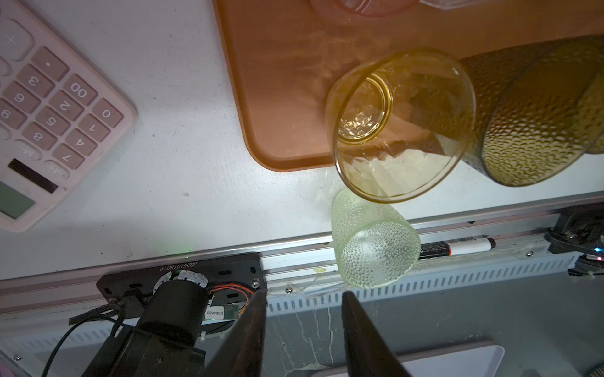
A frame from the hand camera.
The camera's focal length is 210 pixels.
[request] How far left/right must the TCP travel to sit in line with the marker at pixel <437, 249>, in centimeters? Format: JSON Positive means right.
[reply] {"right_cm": 18.1}
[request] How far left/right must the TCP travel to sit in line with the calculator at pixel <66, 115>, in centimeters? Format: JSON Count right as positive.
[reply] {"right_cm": -18.8}
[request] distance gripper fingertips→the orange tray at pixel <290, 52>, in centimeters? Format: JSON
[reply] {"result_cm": 17.5}
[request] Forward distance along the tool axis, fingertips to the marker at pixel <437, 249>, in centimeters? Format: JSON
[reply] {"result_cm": 15.2}
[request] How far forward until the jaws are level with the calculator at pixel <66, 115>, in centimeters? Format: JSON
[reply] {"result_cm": 11.6}
